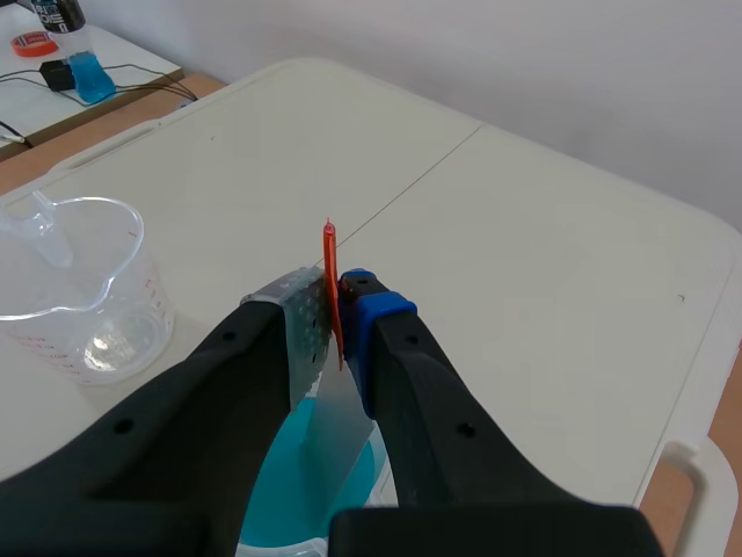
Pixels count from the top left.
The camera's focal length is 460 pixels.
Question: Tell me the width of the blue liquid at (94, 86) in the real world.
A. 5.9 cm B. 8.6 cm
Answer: A

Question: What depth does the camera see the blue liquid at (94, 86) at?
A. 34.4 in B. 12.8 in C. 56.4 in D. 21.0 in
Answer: A

